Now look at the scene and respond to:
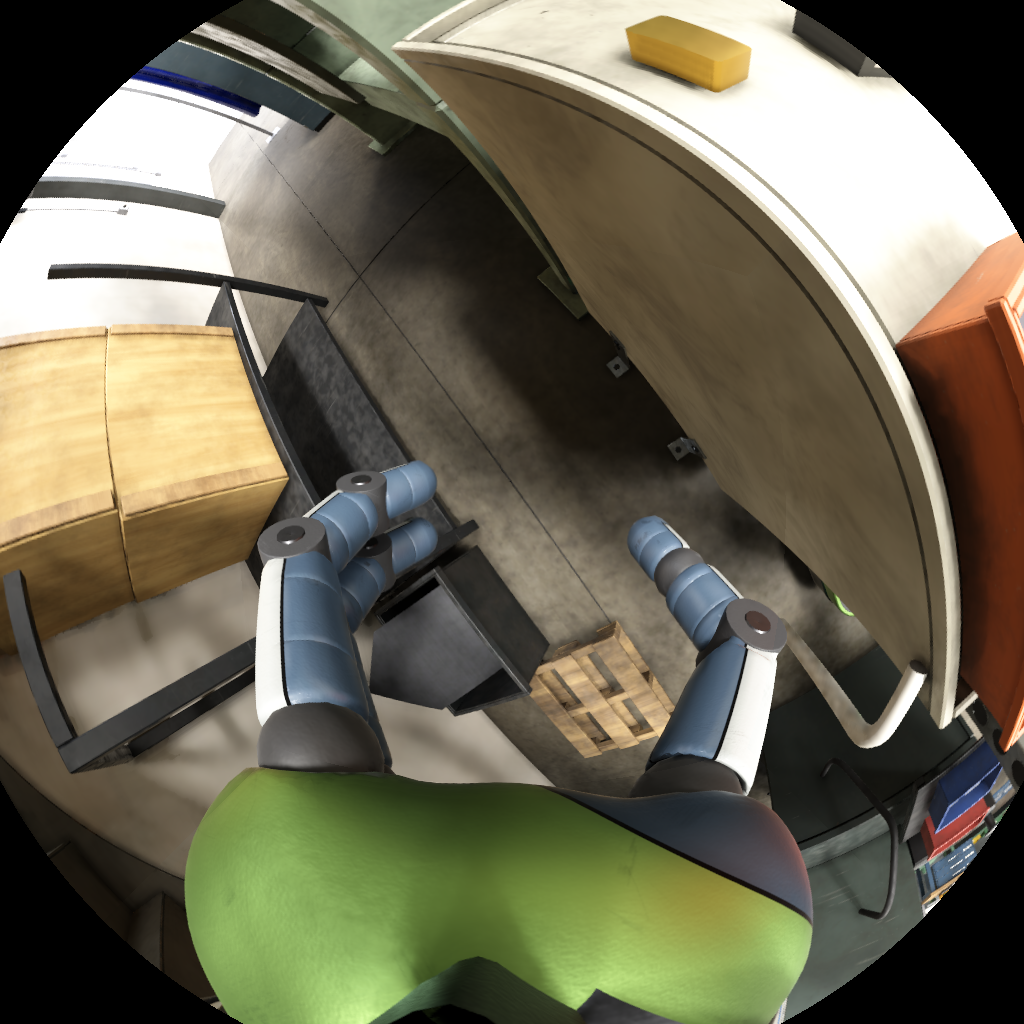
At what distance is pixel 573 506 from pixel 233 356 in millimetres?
1370

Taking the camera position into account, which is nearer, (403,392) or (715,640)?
(715,640)

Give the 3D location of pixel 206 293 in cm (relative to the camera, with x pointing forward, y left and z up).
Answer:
(150.6, 228.0, 163.1)

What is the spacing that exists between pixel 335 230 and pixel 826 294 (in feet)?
7.601

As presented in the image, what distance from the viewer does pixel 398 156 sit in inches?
44.25

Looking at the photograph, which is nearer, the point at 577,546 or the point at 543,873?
the point at 543,873

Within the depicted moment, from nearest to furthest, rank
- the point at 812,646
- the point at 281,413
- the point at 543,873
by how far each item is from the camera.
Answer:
the point at 543,873 < the point at 812,646 < the point at 281,413

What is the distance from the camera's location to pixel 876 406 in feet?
0.276

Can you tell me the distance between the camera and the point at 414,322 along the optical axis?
1.327m

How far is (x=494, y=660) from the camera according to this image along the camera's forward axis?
4.526 ft

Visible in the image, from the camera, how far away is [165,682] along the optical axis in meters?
0.647

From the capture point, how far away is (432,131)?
1.023 m

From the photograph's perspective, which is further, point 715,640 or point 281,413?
point 281,413

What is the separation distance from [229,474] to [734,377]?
1.031 m

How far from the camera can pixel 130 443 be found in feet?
1.533

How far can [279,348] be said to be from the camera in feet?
4.864

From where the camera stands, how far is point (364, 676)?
0.237ft

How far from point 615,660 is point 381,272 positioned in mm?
2013

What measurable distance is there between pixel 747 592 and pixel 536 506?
890 millimetres

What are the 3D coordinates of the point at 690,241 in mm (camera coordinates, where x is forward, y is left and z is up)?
(140, -103, 156)

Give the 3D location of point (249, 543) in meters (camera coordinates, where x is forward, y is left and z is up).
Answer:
(1.010, 0.951, -0.114)

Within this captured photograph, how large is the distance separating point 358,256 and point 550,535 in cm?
171.0

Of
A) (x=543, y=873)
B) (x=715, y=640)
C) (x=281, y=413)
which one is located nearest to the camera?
(x=543, y=873)
